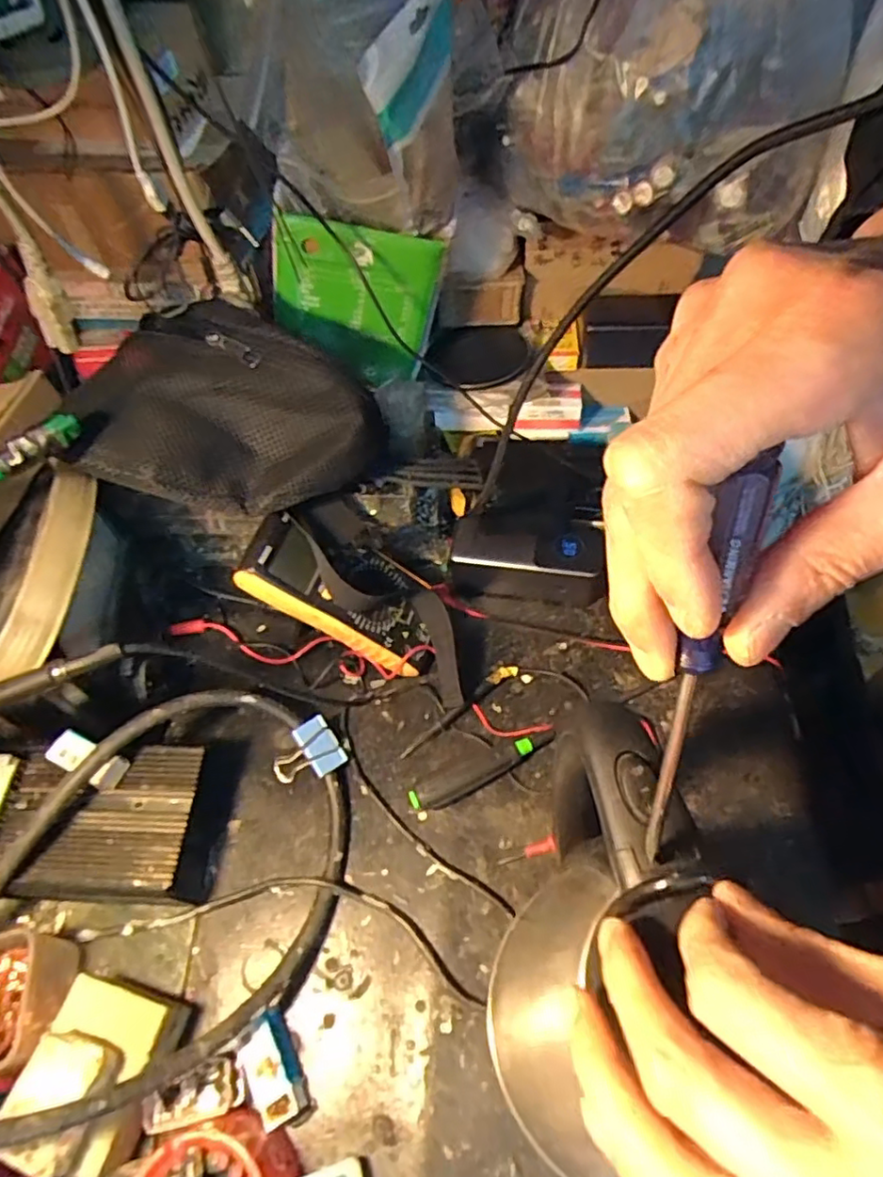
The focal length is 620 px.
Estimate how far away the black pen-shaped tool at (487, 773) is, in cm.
47.0
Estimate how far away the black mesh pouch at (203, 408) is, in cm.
43.9
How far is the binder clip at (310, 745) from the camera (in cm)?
48.3
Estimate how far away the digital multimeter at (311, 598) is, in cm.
50.1
